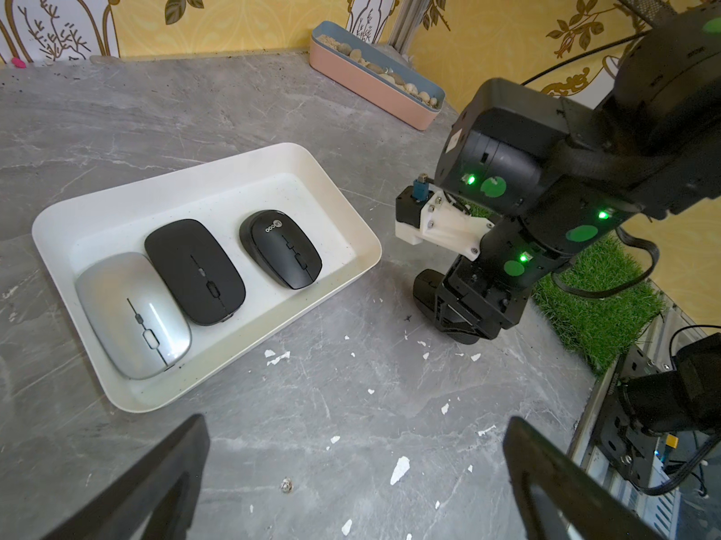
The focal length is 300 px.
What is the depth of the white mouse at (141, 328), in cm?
25.5
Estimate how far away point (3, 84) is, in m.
0.33
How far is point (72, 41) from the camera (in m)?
0.39
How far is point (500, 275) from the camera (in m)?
0.27
